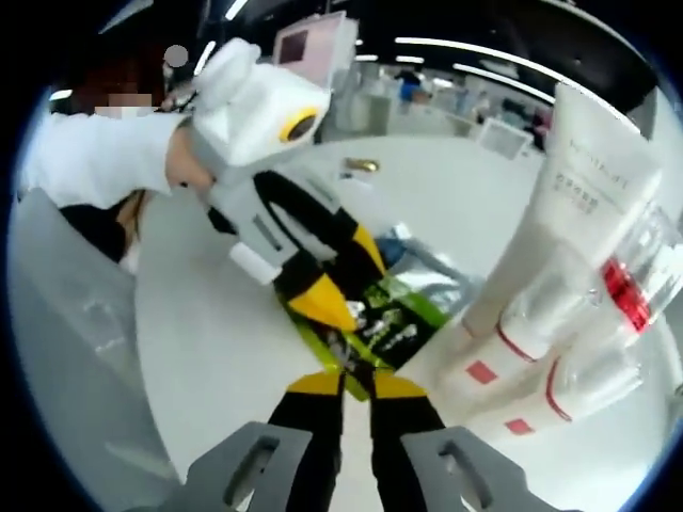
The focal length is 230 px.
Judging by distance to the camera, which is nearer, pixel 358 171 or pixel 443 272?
pixel 443 272

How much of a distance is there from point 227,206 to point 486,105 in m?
3.95

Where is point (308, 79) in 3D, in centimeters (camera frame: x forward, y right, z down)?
(45.1, -12.9, -51.4)

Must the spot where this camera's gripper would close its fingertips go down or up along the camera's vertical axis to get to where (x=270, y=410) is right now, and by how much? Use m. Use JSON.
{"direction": "down", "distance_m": 0.035}

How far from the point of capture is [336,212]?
173 millimetres

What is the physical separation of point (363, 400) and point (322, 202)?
14.5 centimetres

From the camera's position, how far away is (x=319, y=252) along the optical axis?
8.58 inches

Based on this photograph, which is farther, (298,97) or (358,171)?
(358,171)

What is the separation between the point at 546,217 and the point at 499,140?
68.68 inches

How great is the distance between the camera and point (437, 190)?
1.154 feet

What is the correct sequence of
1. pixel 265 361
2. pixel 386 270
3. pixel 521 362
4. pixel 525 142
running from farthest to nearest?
pixel 525 142, pixel 386 270, pixel 265 361, pixel 521 362

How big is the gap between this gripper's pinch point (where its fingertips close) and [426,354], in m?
0.05

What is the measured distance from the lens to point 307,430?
2.26 inches

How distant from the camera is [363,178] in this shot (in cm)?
34.8

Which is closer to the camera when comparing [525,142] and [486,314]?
[486,314]

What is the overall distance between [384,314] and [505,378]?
0.342 feet

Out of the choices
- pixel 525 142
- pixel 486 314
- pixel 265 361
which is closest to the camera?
pixel 486 314

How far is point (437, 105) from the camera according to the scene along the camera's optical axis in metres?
2.27

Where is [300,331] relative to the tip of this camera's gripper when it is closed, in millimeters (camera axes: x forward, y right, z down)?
(30, -52, -9)

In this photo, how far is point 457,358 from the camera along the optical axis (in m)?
0.12

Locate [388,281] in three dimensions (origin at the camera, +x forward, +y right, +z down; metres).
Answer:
(0.196, 0.028, 0.012)

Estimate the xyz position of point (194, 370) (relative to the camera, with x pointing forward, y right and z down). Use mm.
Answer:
(121, -117, 75)

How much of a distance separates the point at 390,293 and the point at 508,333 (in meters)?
0.12

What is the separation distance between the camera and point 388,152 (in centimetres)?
47.4

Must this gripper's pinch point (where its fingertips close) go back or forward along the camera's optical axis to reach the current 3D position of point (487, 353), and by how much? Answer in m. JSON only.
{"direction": "back", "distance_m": 0.040}

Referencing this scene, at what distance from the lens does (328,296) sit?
140 millimetres

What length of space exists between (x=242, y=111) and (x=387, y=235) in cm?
19.2
